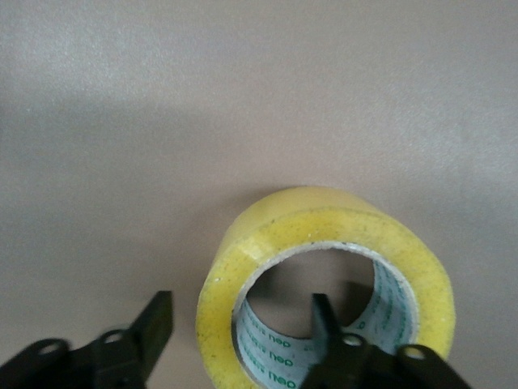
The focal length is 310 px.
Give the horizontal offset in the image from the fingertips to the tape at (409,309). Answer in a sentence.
Seen from the wrist camera, the tape at (409,309) is offset from the fingertips by 7.1 centimeters to the right.
